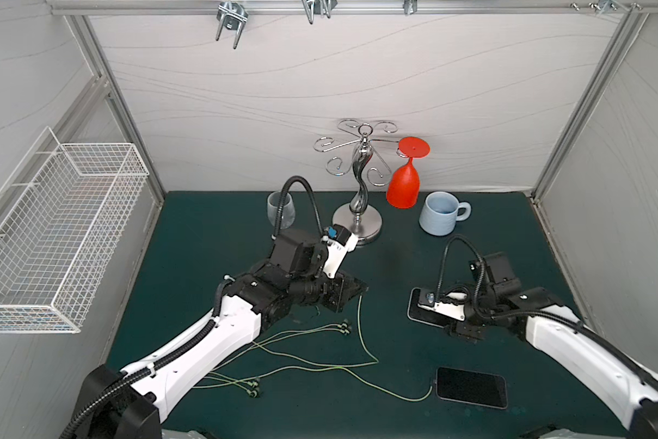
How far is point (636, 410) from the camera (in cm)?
44.2
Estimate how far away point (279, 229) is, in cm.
62.2
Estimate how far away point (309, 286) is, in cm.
67.3
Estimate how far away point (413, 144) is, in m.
0.94
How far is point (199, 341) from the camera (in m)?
0.49
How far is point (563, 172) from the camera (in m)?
1.17
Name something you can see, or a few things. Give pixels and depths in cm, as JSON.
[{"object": "red plastic goblet", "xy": [403, 191], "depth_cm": 99.8}]
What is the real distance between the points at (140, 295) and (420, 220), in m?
0.79
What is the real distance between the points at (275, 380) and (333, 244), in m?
0.37
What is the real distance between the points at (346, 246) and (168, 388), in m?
0.37
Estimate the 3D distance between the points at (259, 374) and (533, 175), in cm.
97.9
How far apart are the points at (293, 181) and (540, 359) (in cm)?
46.1
